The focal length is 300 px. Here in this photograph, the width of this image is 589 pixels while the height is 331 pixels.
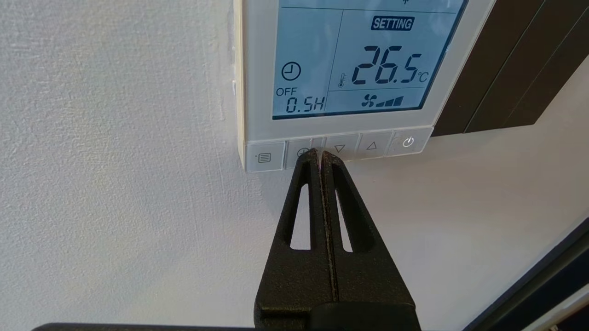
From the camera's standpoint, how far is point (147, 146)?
12.0 cm

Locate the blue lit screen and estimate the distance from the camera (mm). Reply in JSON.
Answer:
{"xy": [354, 65], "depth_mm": 104}

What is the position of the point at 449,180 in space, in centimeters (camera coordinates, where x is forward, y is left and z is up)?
(20.3, -10.4, -0.8)

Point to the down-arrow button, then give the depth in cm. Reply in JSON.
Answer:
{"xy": [339, 148], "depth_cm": 12.5}

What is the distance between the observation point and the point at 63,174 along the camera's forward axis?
117 mm

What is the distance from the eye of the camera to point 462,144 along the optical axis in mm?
181

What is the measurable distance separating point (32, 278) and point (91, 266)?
26mm

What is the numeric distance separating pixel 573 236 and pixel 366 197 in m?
0.35

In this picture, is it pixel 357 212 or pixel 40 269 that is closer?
pixel 357 212

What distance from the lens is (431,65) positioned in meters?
0.11

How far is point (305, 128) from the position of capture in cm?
11.4

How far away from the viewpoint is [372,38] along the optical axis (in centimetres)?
9.9

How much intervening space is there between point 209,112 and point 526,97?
0.517 feet

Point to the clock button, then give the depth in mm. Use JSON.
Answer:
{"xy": [299, 152], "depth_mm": 120}

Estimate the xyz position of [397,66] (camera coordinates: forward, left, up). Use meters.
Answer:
(0.110, -0.037, 0.038)

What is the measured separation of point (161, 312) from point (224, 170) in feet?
0.44

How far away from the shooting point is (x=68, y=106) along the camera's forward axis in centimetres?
10.1

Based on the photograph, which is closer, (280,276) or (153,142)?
(280,276)

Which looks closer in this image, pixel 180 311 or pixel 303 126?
pixel 303 126

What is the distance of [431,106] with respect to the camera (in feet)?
0.41
